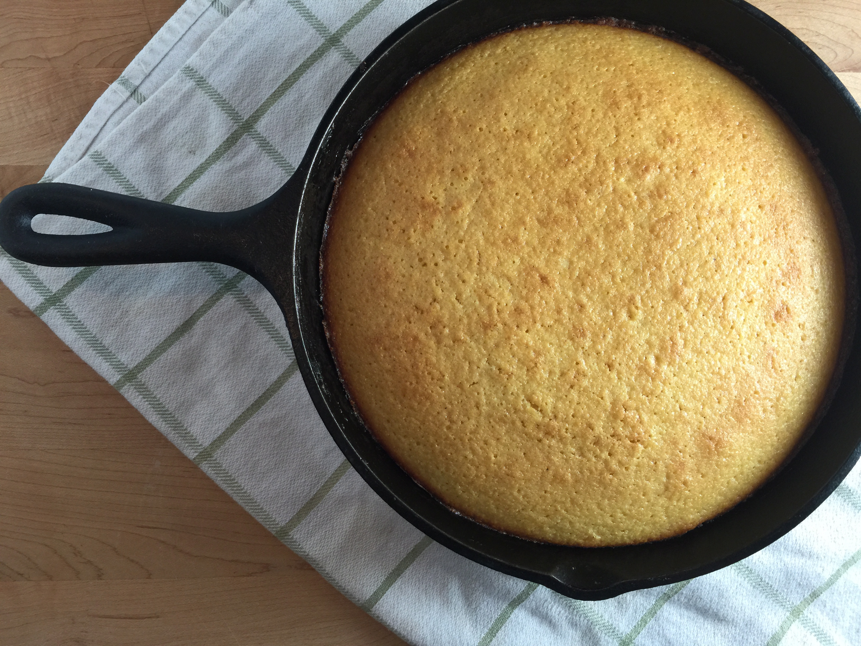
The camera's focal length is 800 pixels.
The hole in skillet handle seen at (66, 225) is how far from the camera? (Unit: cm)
37.5 centimetres
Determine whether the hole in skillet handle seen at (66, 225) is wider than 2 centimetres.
No
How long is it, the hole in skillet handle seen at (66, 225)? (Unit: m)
0.039 metres
